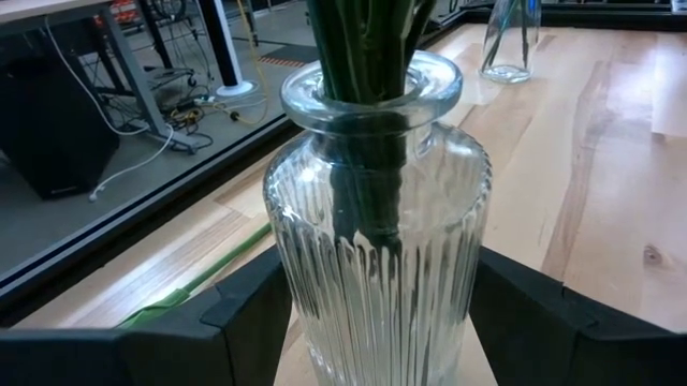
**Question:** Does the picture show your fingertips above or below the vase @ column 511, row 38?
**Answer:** below

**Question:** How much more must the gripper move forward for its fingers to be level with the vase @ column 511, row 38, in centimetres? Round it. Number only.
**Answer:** 33

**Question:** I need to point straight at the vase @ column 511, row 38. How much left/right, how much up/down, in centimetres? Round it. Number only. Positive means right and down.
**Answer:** +17, -9

